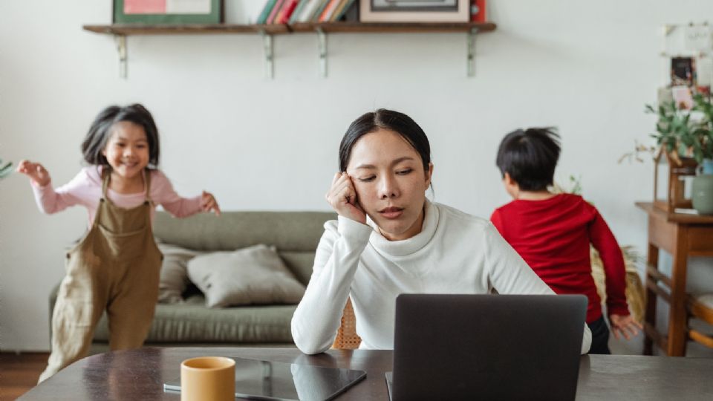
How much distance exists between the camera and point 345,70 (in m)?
3.58

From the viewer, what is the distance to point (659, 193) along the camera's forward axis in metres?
3.56

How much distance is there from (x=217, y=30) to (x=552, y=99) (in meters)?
1.57

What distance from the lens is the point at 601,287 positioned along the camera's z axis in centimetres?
308

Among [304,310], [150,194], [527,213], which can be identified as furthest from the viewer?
[150,194]

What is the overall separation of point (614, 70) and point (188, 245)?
6.92 ft

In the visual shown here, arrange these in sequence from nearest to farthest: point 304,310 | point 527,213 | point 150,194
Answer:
point 304,310 < point 527,213 < point 150,194

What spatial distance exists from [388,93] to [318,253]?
2.16m

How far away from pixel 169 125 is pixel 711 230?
7.94ft

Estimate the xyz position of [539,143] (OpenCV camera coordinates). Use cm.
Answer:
(56, -17, 233)

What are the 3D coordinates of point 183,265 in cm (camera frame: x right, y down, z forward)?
(-74, 28, 327)

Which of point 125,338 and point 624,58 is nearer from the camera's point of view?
point 125,338

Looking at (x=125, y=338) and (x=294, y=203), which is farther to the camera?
(x=294, y=203)

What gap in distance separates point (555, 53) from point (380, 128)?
2.30m

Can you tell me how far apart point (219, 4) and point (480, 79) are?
1249 millimetres

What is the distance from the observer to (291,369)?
4.06 feet

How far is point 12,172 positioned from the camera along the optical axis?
3574 millimetres

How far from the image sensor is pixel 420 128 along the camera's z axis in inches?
60.0

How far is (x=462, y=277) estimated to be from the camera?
1500mm

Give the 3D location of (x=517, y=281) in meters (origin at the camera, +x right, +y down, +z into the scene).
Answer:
(0.31, 0.16, 1.47)

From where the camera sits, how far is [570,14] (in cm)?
351

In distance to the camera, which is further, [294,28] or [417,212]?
[294,28]

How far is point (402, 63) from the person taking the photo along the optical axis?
3559 mm
